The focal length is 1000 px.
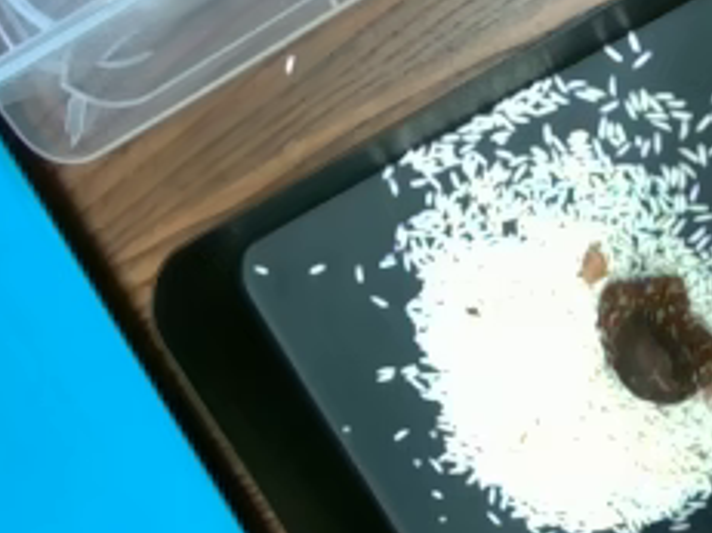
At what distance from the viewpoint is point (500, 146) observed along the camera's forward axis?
0.310 m

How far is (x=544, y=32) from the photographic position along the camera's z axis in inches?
11.79

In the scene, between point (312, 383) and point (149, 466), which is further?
point (149, 466)

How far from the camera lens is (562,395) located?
32.4cm

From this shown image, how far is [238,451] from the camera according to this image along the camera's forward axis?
347 millimetres

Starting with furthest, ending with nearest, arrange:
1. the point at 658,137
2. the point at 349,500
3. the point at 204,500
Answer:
the point at 204,500 > the point at 349,500 > the point at 658,137

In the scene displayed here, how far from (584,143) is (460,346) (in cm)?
8.0

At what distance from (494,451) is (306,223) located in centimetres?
10.0

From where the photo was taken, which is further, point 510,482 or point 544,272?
point 510,482

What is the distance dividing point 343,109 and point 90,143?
0.296 feet

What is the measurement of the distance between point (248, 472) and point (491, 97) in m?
0.150

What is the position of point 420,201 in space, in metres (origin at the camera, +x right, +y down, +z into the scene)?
(0.022, -0.021, 0.325)

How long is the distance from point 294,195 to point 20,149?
10.5cm

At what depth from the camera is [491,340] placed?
0.328 metres

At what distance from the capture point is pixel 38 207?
0.373 meters

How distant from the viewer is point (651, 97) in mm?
289

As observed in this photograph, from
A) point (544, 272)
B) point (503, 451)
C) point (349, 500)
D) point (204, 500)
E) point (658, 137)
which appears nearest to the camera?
point (658, 137)

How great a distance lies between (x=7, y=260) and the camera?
0.392 m

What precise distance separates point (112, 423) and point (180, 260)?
90 millimetres

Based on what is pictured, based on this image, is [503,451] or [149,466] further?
[149,466]

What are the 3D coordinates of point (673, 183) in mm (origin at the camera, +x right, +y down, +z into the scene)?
(96, -26, 293)

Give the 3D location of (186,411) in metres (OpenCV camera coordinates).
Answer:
(-0.060, 0.054, 0.384)

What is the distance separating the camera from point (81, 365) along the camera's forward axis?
394mm
